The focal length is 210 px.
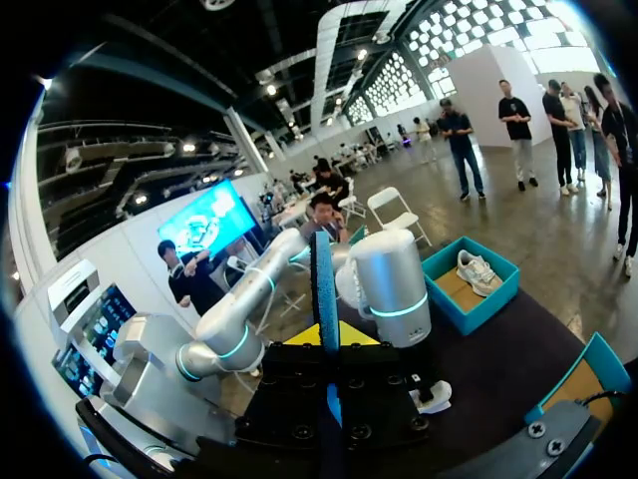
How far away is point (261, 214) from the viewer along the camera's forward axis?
4.917 meters

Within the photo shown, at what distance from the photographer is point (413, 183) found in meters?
4.586

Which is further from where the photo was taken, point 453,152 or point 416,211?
point 416,211

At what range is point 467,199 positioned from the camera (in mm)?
2878

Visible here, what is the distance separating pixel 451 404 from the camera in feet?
1.418

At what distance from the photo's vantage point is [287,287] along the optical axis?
11.080ft

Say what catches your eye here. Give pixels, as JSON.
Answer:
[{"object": "insole", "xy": [323, 288]}]

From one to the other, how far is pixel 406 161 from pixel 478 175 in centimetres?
388.7

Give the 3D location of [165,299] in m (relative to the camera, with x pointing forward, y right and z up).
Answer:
(2.301, -2.467, -0.806)

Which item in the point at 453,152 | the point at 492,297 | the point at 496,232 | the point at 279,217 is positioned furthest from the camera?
the point at 279,217

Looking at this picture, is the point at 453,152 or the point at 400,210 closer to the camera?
the point at 453,152

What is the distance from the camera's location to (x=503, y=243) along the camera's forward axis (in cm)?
174.9

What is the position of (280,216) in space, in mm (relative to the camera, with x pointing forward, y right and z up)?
(4196, -1074, 600)

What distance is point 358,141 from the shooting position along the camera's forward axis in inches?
276.33

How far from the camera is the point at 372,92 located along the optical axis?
21.257ft

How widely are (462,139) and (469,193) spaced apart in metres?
1.019

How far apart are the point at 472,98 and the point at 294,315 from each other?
685.0 centimetres

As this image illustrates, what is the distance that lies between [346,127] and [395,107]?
2060 millimetres
